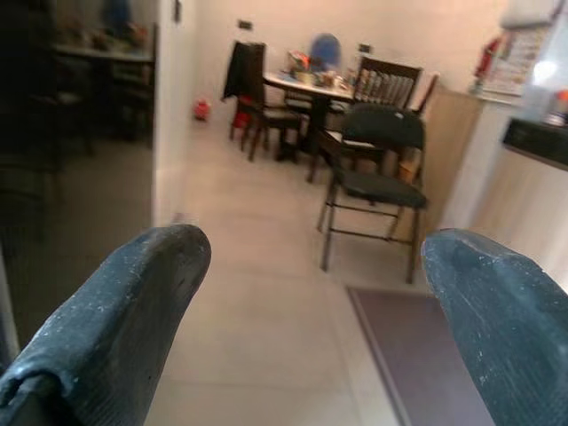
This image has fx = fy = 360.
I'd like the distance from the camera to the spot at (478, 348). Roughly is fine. 3 inches.
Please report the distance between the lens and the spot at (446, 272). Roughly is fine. 4 inches.
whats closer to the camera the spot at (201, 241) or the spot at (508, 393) The spot at (508, 393).
